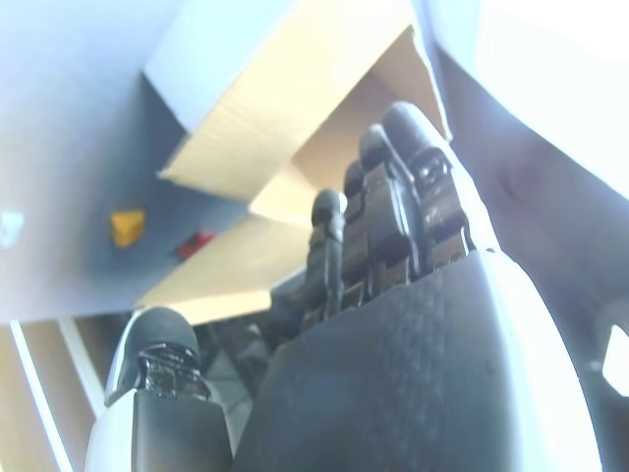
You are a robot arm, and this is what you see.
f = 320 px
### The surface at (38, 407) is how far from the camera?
0.507 metres.

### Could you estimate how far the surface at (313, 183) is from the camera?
0.403 metres.

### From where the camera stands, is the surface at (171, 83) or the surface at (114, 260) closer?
The surface at (171, 83).

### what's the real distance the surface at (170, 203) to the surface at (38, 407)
0.437 metres.

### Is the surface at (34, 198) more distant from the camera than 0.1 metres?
Yes.

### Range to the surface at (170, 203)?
0.385 metres.

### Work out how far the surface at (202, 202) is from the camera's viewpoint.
0.417 metres.

